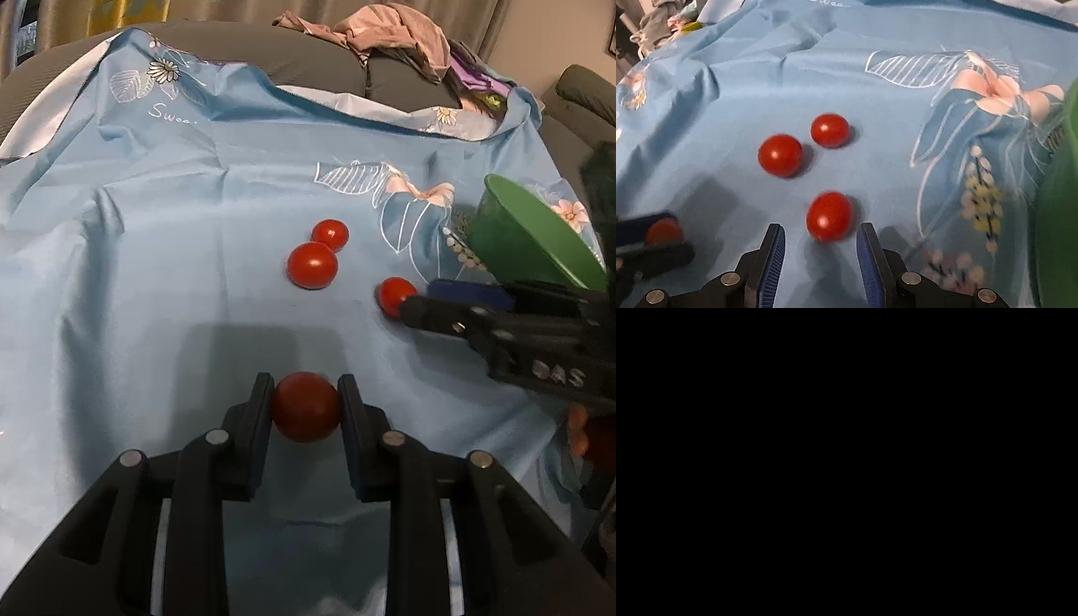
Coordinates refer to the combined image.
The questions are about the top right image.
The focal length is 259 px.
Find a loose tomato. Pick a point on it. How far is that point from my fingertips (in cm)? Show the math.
Where the fingertips would meet: at (824, 235), depth ≈ 12.9 cm
Loose tomato: at (829, 215), depth ≈ 13.6 cm
Forward = object depth - fingertip depth = 13.6 - 12.9 = 0.7 cm
Right of the fingertips ≈ 0.3 cm
Down from the fingertips ≈ -0.9 cm
Total distance = √(forward² + right² + down²) = √(0.7² + 0.3² + (-0.9)²) = 1.2 cm
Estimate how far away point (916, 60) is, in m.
0.198
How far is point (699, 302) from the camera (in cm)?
6.3
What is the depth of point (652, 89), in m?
0.307
